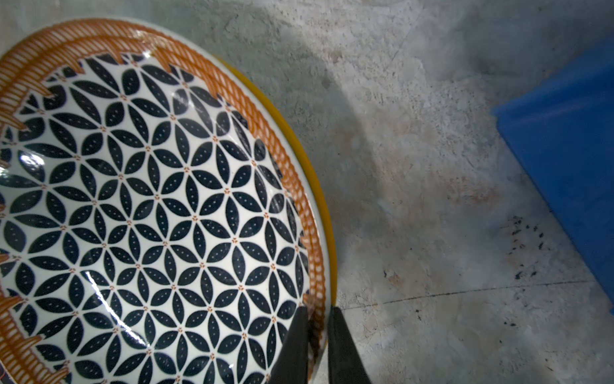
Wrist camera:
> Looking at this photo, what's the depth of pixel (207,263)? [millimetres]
133
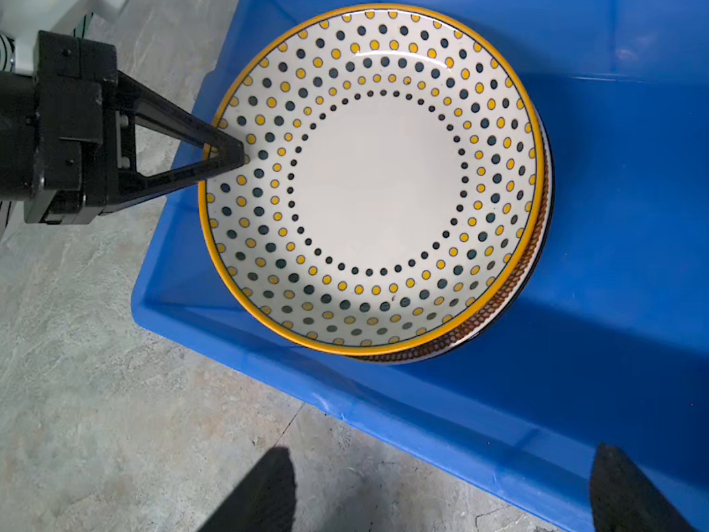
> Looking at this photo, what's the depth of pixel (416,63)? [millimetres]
289
